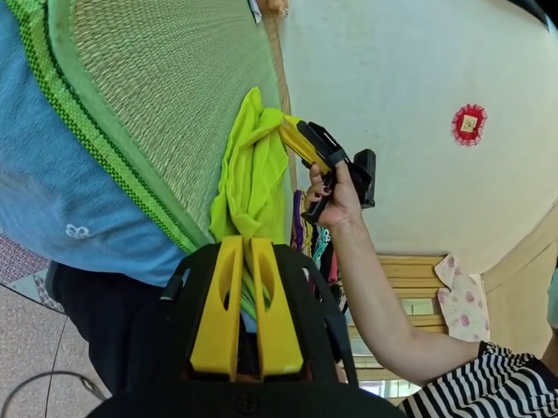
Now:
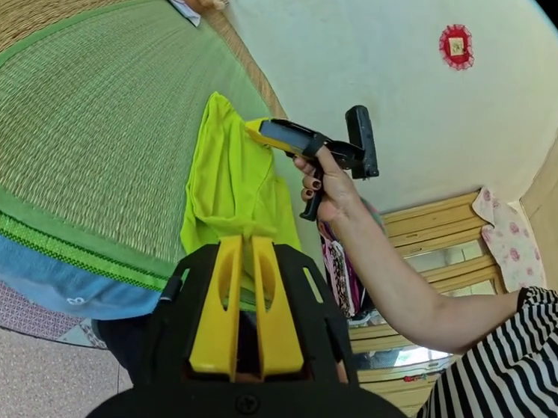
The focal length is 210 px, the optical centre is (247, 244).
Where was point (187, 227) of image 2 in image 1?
[219, 195]
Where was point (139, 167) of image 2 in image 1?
[194, 118]
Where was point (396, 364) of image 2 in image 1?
hidden
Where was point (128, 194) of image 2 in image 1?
[181, 137]
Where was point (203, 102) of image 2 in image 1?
[244, 92]
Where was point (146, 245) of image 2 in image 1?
[182, 195]
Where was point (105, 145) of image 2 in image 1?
[176, 81]
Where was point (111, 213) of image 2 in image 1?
[164, 146]
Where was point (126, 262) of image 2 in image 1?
[164, 202]
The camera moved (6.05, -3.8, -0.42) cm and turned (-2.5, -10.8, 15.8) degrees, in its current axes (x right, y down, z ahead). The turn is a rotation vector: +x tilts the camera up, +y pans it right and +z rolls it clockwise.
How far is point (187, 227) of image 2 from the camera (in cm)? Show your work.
Match in image 1: (219, 195)
Lens distortion: small
Corrected for the turn = (219, 195) rotated by (2.5, 10.8, -15.8) degrees = (245, 190)
Disparity in x = 245 − 187 = 58 px
Pixels from centre = 245 − 247 = -2 px
Depth = (focal length × move right − pixels from centre × move ahead) / disparity = (210 × 6.05 − (-2) × (-0.42)) / 58 = (1270.5 − 0.84) / 58 = 1269.66 / 58 = 21.9 cm
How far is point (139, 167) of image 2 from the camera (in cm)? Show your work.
Match in image 1: (194, 118)
Lens distortion: too large to triangulate
Depth by eye ≈ 19.1 cm
